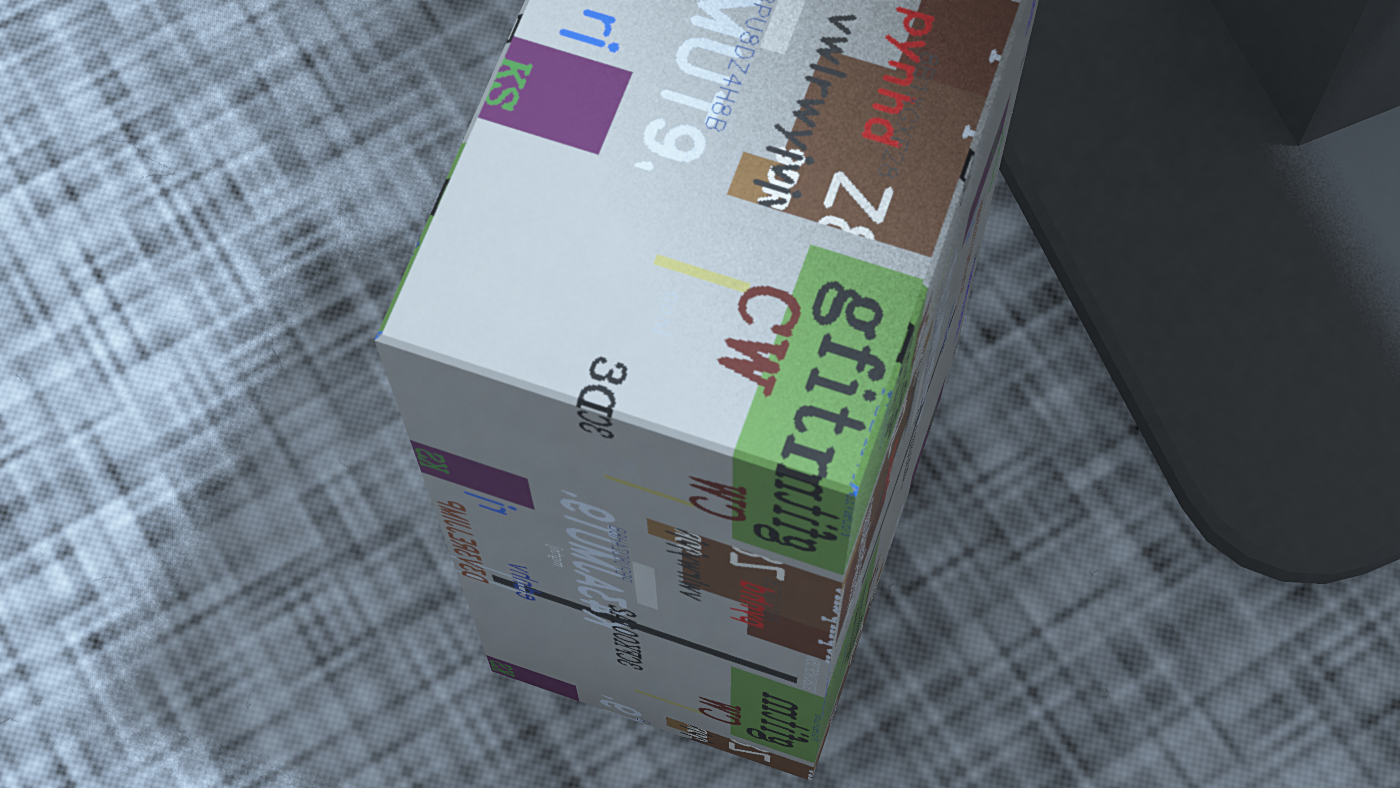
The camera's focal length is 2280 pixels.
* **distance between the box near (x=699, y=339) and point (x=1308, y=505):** 18.6 centimetres
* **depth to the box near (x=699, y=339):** 28.2 centimetres
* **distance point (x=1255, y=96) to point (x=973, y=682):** 13.4 centimetres
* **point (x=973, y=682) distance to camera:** 42.5 centimetres
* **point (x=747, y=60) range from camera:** 29.8 centimetres
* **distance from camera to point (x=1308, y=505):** 42.7 centimetres
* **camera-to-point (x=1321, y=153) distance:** 45.6 centimetres
